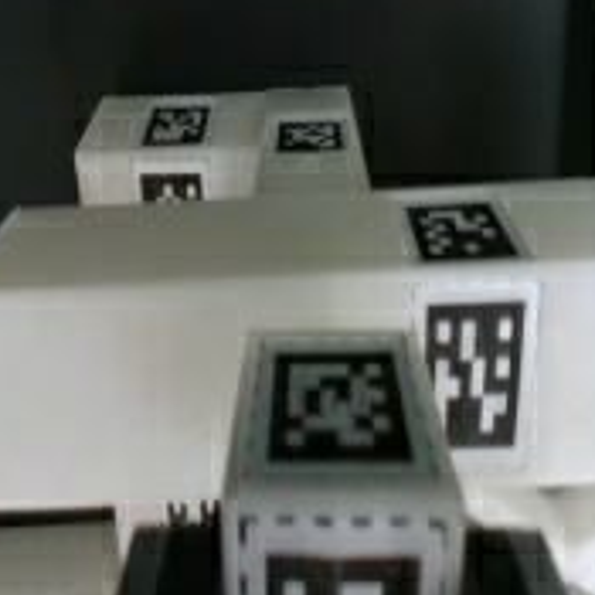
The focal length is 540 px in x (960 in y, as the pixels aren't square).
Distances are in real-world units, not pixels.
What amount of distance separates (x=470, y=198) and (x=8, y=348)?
0.11 m

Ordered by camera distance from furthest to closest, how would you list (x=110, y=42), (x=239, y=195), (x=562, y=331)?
1. (x=110, y=42)
2. (x=239, y=195)
3. (x=562, y=331)

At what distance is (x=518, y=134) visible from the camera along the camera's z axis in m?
0.20

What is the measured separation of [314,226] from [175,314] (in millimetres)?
35

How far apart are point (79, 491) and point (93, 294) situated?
0.03m

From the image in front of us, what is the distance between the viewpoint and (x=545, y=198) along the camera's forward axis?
0.428ft

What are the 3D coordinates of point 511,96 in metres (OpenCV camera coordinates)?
(0.081, -0.043, 0.202)

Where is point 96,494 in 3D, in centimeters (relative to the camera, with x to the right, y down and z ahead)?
(-4.5, 2.5, 12.1)

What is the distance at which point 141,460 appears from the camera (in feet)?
0.39

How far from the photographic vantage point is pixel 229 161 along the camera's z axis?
17.5 cm

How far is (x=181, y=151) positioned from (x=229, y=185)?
0.02 metres

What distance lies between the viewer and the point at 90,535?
231 mm

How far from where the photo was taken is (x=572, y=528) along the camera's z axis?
0.455 ft

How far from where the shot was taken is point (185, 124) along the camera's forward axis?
0.19 m

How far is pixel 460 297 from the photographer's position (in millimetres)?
112

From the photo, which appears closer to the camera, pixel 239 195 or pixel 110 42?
pixel 239 195

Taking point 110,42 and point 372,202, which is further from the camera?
point 110,42

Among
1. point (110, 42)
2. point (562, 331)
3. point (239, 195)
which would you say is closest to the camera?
point (562, 331)

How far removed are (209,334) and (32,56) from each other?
0.432ft

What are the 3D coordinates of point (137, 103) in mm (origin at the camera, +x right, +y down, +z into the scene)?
(-59, -40, 198)

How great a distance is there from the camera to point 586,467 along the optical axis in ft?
0.40

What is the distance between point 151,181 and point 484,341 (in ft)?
0.37

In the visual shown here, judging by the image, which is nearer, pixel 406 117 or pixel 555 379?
pixel 555 379
